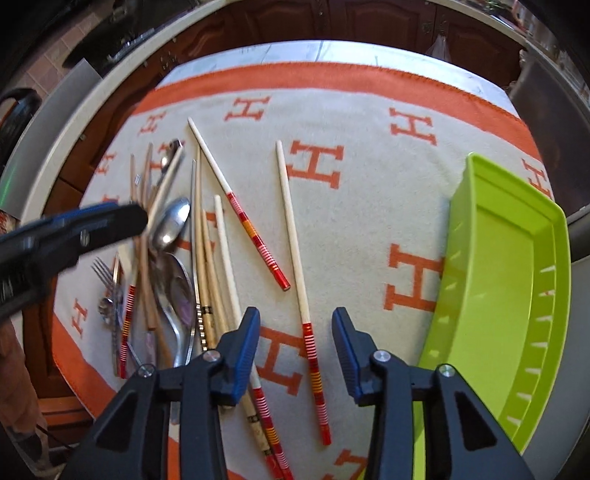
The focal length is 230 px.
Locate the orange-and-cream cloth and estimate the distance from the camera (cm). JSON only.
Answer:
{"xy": [361, 206], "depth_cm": 15.5}

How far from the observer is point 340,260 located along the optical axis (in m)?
0.147

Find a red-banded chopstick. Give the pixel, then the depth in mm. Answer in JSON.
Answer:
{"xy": [299, 280], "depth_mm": 147}

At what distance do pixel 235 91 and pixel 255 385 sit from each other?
31.0 cm

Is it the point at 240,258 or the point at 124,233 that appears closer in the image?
the point at 124,233

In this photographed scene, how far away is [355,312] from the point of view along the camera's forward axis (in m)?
0.137

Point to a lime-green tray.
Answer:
[516, 280]

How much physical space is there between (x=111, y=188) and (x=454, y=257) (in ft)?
1.243

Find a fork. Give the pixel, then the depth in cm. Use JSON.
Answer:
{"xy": [105, 272], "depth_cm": 18.5}

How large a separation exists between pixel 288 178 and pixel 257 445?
20.8 centimetres

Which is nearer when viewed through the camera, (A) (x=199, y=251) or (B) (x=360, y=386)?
(B) (x=360, y=386)

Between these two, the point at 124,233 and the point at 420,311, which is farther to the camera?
the point at 420,311

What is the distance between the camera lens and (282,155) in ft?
0.582

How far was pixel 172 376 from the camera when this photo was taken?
70mm

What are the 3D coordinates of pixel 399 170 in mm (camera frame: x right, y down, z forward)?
(82, -67, 158)

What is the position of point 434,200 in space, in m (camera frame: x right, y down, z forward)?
(0.106, -0.042, 0.146)

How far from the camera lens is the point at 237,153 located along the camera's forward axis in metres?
0.188

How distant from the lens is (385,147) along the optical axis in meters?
0.165

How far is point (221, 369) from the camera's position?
2.98 inches

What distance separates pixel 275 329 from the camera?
5.63 inches

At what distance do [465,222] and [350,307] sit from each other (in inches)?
3.58
